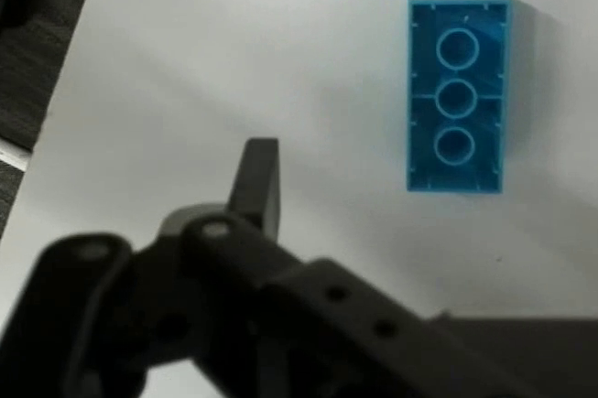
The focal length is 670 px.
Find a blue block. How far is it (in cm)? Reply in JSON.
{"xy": [457, 83], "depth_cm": 22.0}
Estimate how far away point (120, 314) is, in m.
0.098
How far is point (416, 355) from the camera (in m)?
0.077
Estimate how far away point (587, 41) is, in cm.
22.9
